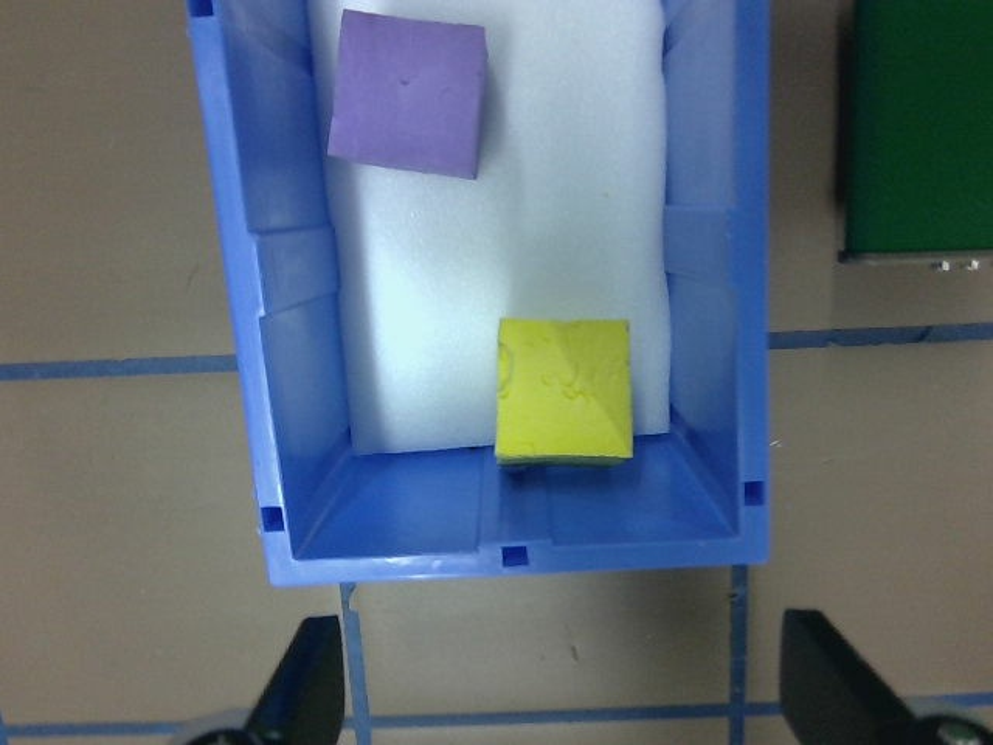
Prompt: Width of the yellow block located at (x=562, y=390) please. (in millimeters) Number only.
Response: 58

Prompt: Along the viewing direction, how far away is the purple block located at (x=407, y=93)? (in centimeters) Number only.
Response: 29.7

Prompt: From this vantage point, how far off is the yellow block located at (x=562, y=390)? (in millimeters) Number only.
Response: 315

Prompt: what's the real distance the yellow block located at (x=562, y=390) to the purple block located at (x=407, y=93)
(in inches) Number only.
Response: 5.5

